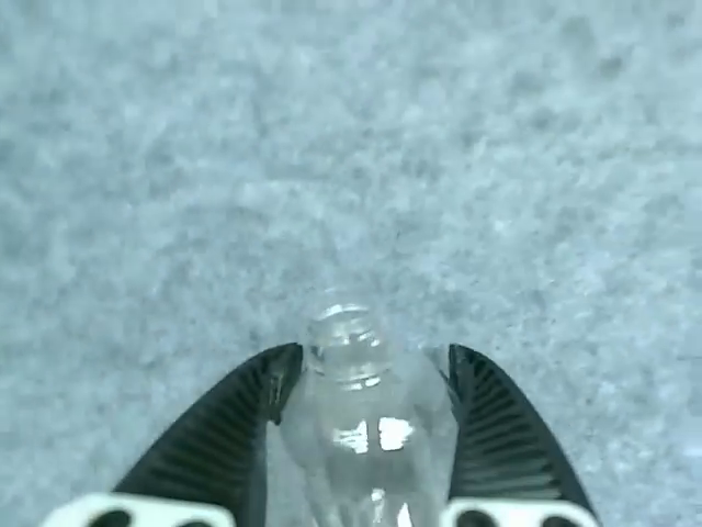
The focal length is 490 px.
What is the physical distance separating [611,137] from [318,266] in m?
0.07

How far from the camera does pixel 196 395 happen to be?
0.431 ft

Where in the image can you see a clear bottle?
(363, 434)

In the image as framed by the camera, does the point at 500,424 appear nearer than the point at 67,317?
Yes

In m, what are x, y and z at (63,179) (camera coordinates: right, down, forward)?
(-0.067, -0.019, 0.111)

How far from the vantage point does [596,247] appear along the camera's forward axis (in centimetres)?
11.7

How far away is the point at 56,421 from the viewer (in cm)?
13.4

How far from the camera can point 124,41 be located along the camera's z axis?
101 mm

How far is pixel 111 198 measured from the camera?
11.3 cm

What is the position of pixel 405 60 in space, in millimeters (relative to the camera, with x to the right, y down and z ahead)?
(9, -42, 103)

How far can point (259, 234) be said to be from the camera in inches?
4.56

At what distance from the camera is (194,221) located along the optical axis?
115 mm

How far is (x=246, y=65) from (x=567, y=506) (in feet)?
0.33

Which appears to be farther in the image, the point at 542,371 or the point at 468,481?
the point at 542,371

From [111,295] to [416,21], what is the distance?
0.309 feet

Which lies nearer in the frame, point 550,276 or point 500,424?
point 500,424

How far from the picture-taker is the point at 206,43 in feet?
0.33

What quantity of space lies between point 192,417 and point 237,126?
0.198 ft
